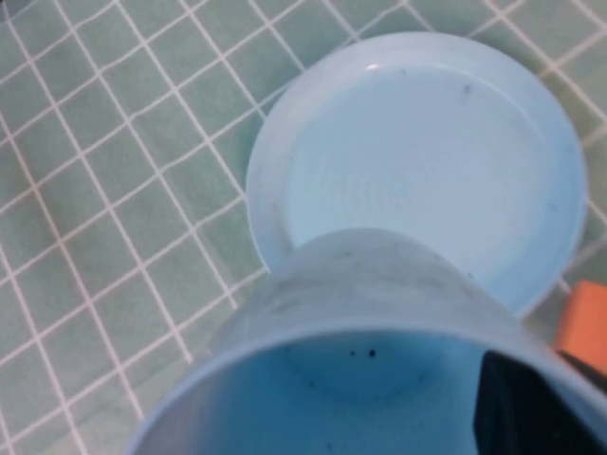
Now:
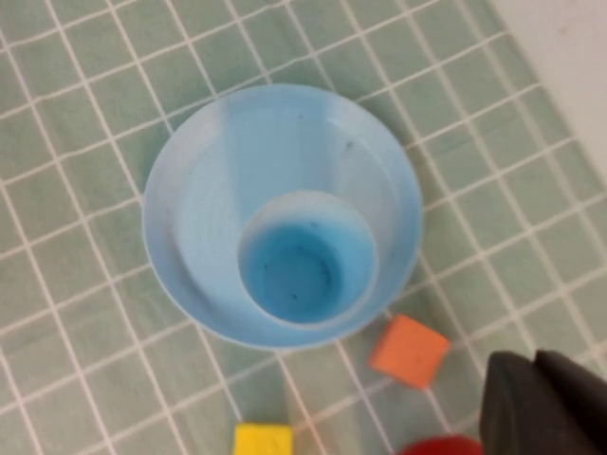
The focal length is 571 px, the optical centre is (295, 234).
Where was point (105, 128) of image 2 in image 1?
[201, 131]
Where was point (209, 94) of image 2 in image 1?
[298, 71]
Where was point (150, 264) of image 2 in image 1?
[265, 267]
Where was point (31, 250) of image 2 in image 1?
[146, 271]
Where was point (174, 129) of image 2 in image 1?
[266, 114]
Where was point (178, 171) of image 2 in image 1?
[278, 158]
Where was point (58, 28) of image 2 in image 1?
[142, 43]
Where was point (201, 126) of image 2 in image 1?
[295, 105]
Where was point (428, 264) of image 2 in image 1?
[602, 213]
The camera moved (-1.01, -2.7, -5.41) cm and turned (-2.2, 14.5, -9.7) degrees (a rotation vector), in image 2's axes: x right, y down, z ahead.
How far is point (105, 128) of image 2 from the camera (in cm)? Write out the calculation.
In image 1: (201, 131)
Lens distortion: small
Corrected for the turn = (201, 131) rotated by (2.2, -14.5, 9.7) degrees = (65, 71)
Parallax in y = 71 - 128 = -57 px
Pixels from centre = 71 - 234 = -163 px
Depth = (focal length × move down - pixels from centre × move ahead) / parallax = (571 × (-2.7) - (-163) × (-5.41)) / (-57) = (-1541.7 - 881.83) / (-57) = -2423.53 / (-57) = 42.5 cm
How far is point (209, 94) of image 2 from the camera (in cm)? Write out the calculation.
In image 1: (298, 71)
Lens distortion: small
Corrected for the turn = (298, 71) rotated by (2.2, -14.5, 9.7) degrees = (181, 33)
Parallax in y = 33 - 94 = -61 px
Pixels from centre = 33 - 234 = -201 px
Depth = (focal length × move down - pixels from centre × move ahead) / parallax = (571 × (-2.7) - (-201) × (-5.41)) / (-61) = (-1541.7 - 1087.41) / (-61) = -2629.11 / (-61) = 43.1 cm
